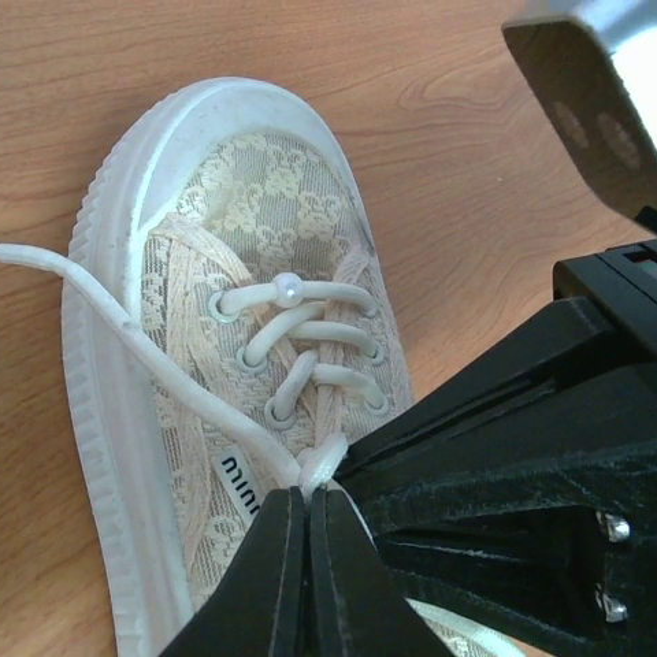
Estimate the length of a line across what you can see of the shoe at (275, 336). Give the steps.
Actual size ~ 9.8 cm
Edge pixels: (71, 403), (387, 300)
Apparent size = sqrt((387 - 71)**2 + (403 - 300)**2) = 332 px
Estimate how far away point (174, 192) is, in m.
0.14
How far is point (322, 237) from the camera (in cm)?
17.5
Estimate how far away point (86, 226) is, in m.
0.15
